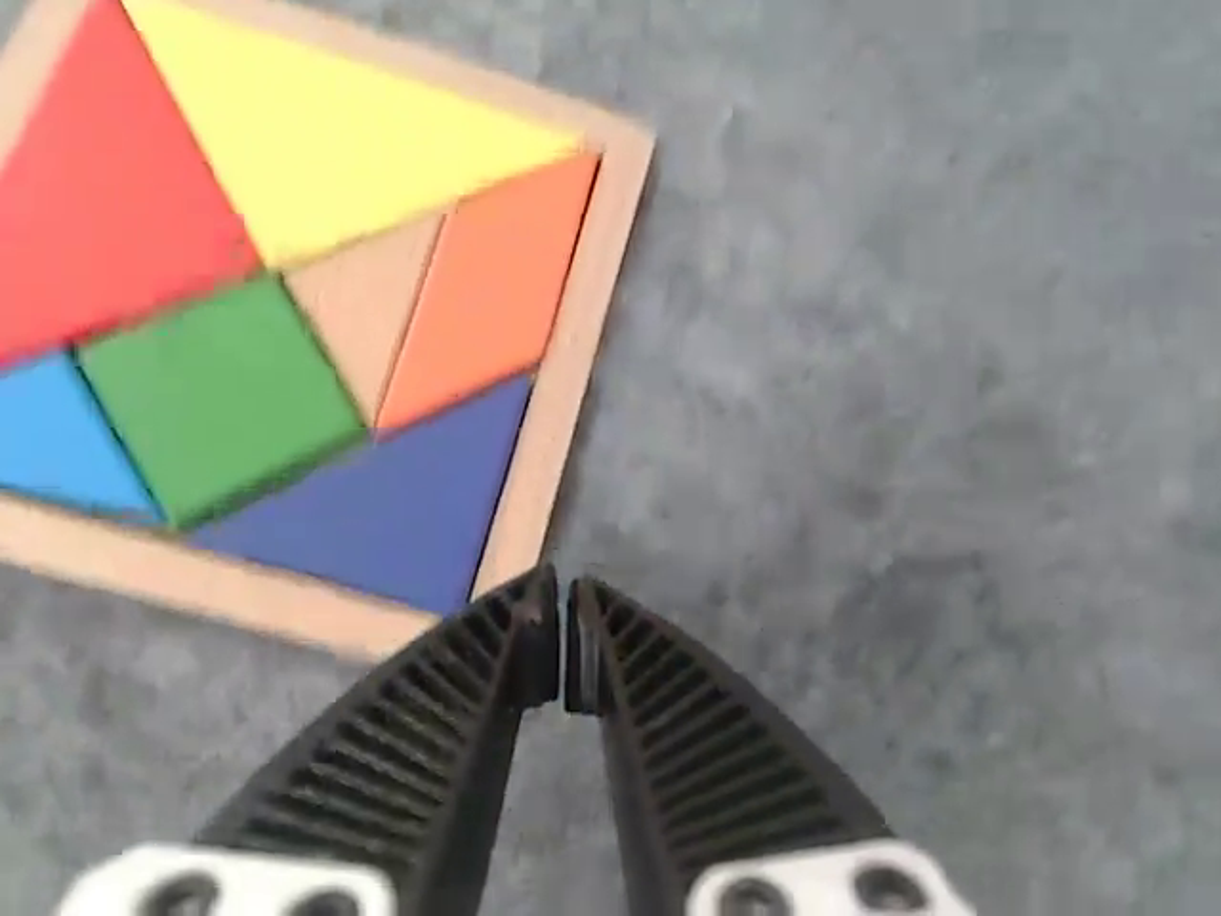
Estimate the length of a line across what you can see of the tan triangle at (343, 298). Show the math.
Real span ≈ 2.3 cm
Edges: (285, 279), (407, 320)
Span in the image = √((407 - 285)² + (320 - 279)²) = 129 px
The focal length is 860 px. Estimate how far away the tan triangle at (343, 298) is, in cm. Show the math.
Depth = focal length × real span / span in the image = 860 × 2.3 / 129 = 15.3 cm
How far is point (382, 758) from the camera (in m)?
0.089
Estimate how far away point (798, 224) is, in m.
0.195
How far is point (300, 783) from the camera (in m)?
0.085
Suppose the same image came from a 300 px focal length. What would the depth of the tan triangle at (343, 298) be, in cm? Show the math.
Depth = focal length × real span / span in the image = 300 × 2.3 / 129 = 5.3 cm
